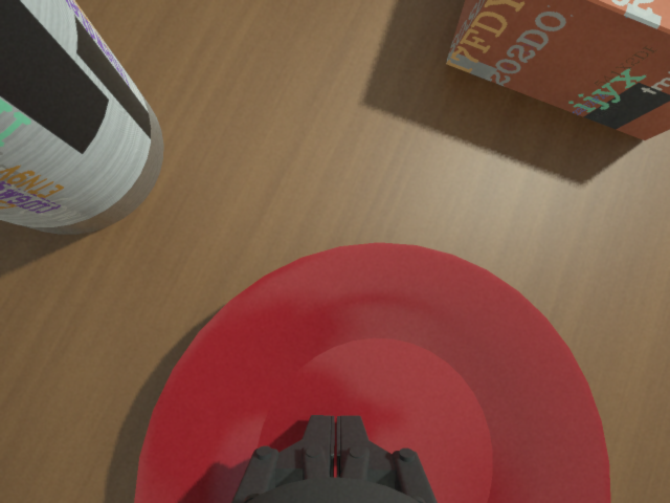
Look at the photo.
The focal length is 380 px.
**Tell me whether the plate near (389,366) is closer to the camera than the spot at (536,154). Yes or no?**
Yes

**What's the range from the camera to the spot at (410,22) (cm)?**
Around 18 cm

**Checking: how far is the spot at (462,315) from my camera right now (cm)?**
Around 15 cm

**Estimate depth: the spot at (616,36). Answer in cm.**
Around 14 cm

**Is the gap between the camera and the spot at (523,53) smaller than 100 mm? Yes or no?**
No

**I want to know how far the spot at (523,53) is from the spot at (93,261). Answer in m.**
Around 0.19 m

